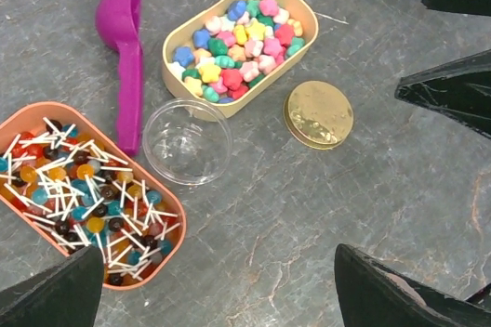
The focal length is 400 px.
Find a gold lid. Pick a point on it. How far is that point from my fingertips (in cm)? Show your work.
Where the fingertips would meet: pixel (216, 255), depth ≈ 14.9 cm
Gold lid: pixel (318, 110), depth ≈ 46.3 cm
Forward = object depth − fingertip depth = 46.3 − 14.9 = 31.4 cm
Right of the fingertips ≈ 11.3 cm
Down from the fingertips ≈ -12.8 cm
Distance = √(forward² + right² + down²) = √(31.4² + 11.3² + (-12.8)²) = 35.7 cm
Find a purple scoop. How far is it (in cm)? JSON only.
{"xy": [118, 10], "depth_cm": 39.2}
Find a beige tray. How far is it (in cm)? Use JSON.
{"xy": [304, 15], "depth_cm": 46.9}
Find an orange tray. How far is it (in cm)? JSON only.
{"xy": [25, 122], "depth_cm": 37.0}
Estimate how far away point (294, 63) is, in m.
0.471
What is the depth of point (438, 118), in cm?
51.6
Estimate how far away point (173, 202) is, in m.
0.371
